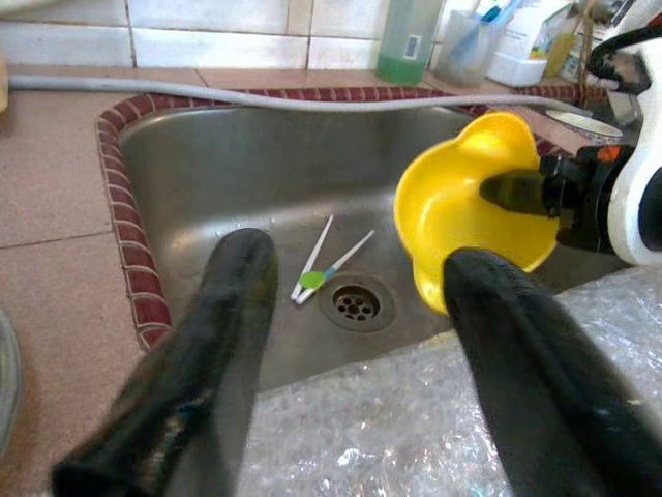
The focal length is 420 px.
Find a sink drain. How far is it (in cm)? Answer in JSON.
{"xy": [355, 300], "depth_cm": 44.0}
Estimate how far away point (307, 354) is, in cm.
38.1
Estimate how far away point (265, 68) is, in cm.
46.9
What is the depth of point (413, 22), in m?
0.46
